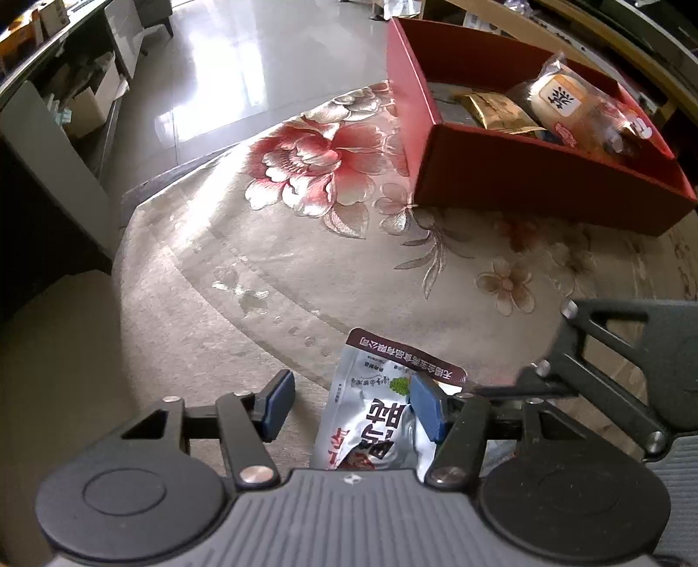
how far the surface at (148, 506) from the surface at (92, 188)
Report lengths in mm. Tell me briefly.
approx 502 mm

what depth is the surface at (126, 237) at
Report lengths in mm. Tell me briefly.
About 190 mm.

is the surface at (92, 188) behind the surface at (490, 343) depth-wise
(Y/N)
Y

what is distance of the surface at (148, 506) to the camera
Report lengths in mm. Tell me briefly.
The camera is 44 mm from the surface at (148, 506).

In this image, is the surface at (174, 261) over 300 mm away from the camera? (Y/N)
N

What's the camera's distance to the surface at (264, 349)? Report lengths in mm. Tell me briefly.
170 mm, roughly.

